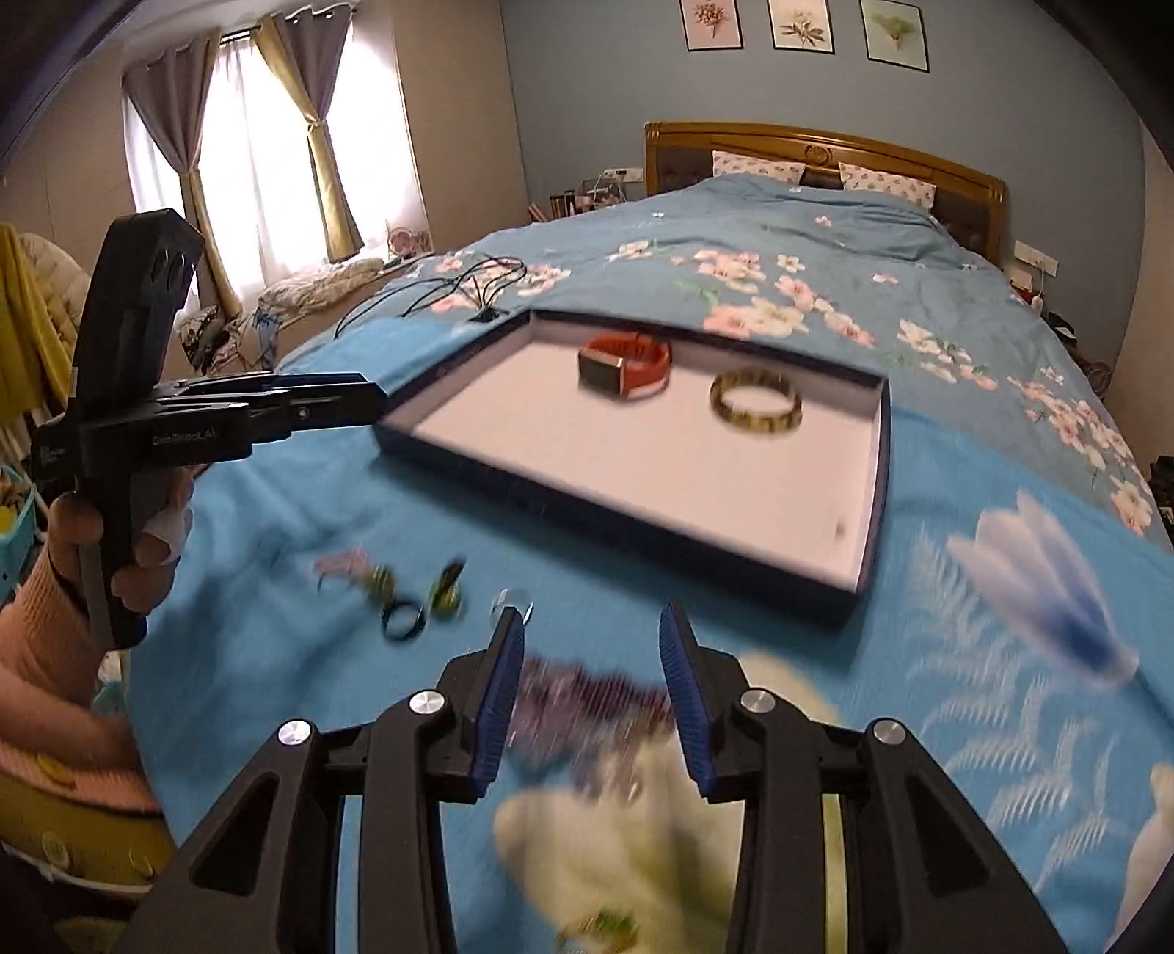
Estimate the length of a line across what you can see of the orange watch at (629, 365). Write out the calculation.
Actual span ≈ 6.4 cm
Edges: (578, 362), (670, 368)
Span in pixels = √((670 − 578)² + (368 − 362)²) = 92 px
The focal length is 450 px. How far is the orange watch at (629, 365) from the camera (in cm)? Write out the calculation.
Distance = focal length × actual span ÷ span in pixels = 450 × 6.4 ÷ 92 = 31.3 cm
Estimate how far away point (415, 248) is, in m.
2.15
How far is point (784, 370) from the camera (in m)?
0.28
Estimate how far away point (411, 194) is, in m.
1.93
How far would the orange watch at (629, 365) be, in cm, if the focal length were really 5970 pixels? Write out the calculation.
Distance = focal length × actual span ÷ span in pixels = 5970 × 6.4 ÷ 92 = 415.3 cm
